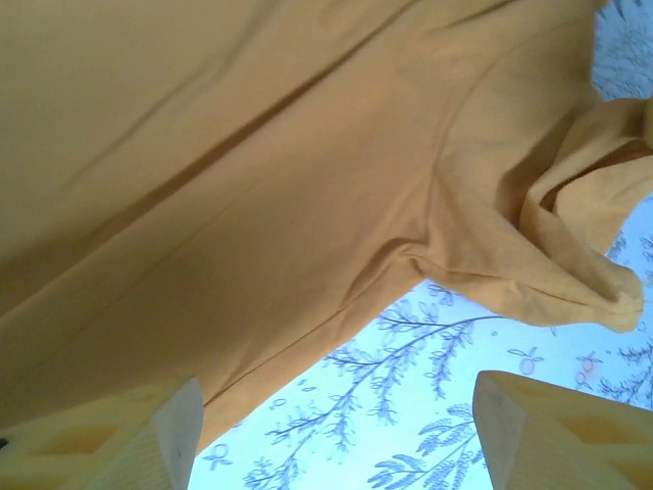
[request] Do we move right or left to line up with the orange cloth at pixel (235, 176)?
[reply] Looks like left.
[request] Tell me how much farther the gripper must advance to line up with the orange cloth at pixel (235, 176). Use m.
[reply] 0.114 m along the approach axis.
